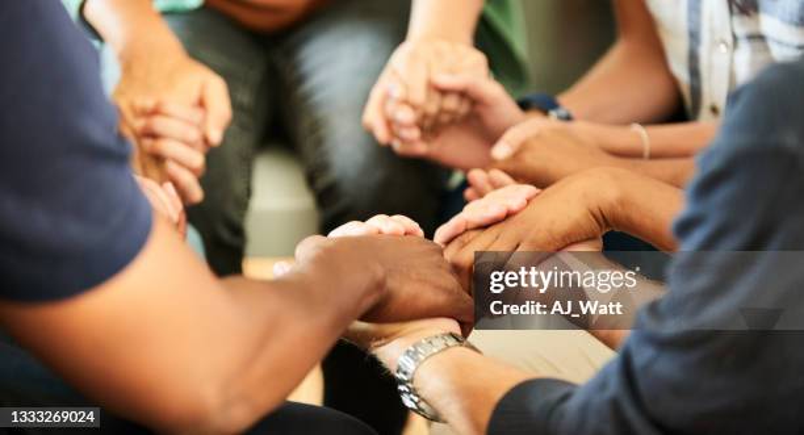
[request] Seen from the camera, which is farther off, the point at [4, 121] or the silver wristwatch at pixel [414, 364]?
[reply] the silver wristwatch at pixel [414, 364]
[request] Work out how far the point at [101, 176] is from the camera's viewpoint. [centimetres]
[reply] ~107.0 cm
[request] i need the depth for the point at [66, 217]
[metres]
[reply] ~1.054 m
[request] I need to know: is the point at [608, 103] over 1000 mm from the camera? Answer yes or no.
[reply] yes
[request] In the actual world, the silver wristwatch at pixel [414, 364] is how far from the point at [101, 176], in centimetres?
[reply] ~31.8 cm
